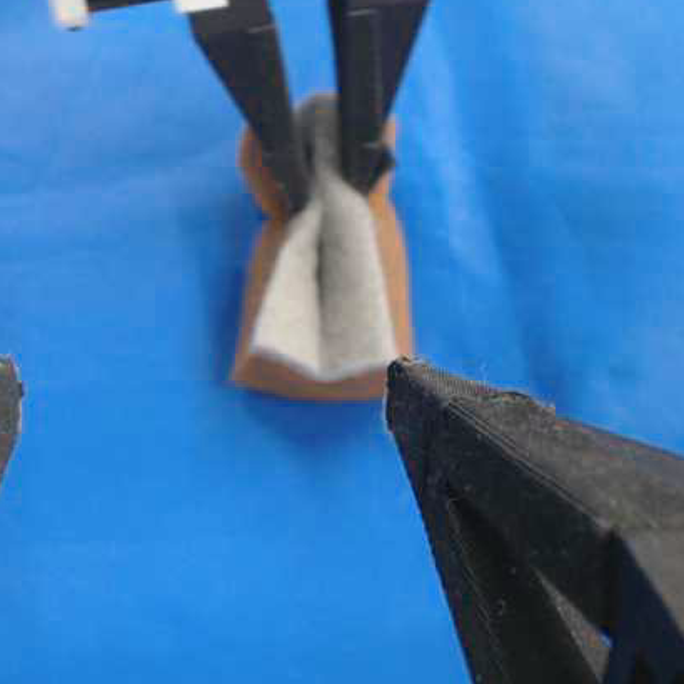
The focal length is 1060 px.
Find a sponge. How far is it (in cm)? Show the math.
Pixel: (326, 311)
Opposite edges: (256, 245), (405, 250)
Span in pixels = √((405 - 256)² + (250 - 245)²) = 149 px
Actual span ≈ 4.8 cm
Depth = focal length × actual span / span in pixels = 1060 × 4.8 / 149 = 34.1 cm
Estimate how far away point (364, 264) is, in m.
0.311
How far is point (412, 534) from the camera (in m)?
0.332
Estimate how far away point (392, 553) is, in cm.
33.1
